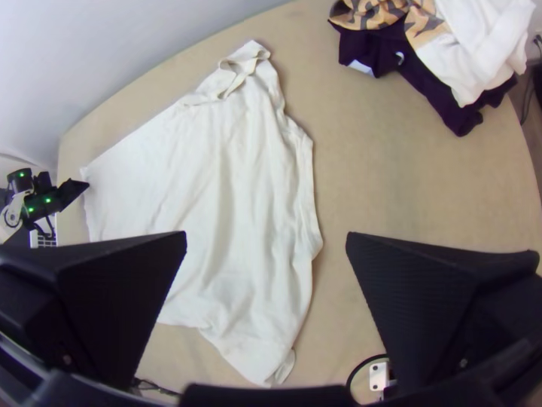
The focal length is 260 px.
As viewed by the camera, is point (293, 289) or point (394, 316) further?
point (293, 289)

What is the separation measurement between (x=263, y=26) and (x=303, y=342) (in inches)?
21.96

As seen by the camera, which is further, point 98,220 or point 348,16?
point 98,220

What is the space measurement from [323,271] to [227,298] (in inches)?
6.37

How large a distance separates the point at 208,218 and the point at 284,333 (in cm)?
22.0

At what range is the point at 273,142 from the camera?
0.386 m

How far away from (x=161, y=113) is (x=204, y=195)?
8.60 inches

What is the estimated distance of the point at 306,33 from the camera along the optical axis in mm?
381

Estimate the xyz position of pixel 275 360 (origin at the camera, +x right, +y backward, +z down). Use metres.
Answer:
(0.007, -0.347, 0.244)

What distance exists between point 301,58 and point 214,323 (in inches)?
18.66

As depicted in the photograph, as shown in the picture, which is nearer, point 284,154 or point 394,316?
point 394,316

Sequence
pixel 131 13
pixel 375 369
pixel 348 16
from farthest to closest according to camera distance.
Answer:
pixel 131 13 > pixel 375 369 > pixel 348 16

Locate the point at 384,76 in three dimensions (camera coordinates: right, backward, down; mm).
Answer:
(174, -331, -188)

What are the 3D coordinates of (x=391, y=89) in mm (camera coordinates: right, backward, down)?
(180, -327, -164)

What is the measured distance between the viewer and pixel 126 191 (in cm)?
51.0

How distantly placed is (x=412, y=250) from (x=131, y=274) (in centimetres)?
8.2

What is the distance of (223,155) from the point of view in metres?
0.420

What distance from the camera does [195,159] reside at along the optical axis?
44.2 cm

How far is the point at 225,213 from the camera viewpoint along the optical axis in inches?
16.20

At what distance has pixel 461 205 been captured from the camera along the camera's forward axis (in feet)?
0.931

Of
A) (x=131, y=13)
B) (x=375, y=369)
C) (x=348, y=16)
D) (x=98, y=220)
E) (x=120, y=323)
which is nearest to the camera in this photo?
(x=120, y=323)

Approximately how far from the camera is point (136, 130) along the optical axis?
51.5 centimetres

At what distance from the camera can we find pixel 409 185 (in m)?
0.314
